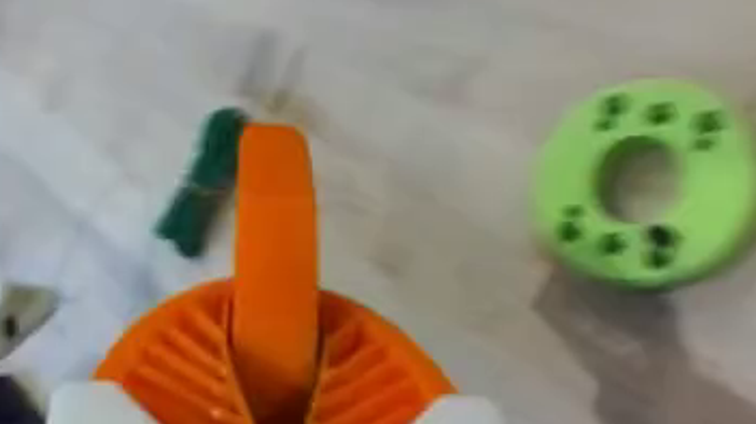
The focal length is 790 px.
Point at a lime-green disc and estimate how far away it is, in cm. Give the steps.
Position in the image: (655, 112)
Edges: (651, 80), (651, 287)
Apparent size = 287 − 80 = 207 px
Physical size ≈ 9.0 cm
Depth = focal length × physical size ÷ apparent size = 790 × 9.0 ÷ 207 = 34.3 cm
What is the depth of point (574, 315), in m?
0.357
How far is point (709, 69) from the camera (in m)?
0.338
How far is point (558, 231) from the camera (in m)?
0.347
